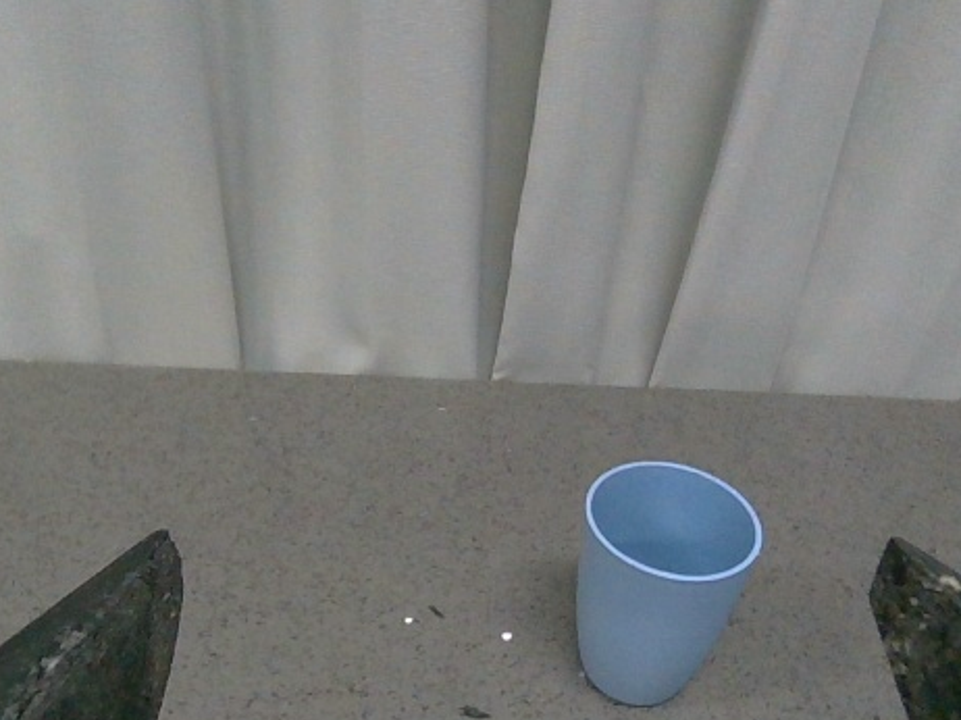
Which direction, left or right, aligns the end effector with the cup?
[A] right
[B] left
[A] right
Range to the cup?
[A] 0.282 meters
[B] 0.420 meters
[C] 0.927 meters
[D] 0.624 meters
[B] 0.420 meters
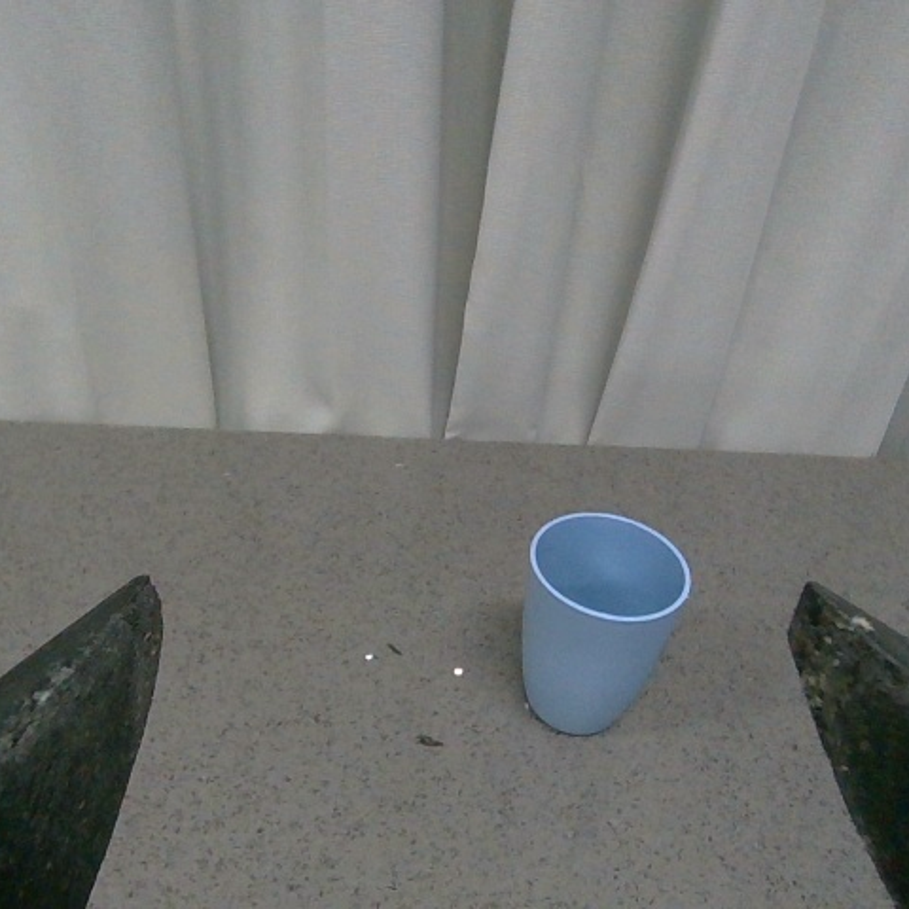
Which direction, left or right, aligns the end effector with the blue cup?
[A] right
[B] left
[A] right
Range to the blue cup?
[A] 0.070 meters
[B] 0.232 meters
[C] 0.127 meters
[D] 0.422 meters
[D] 0.422 meters
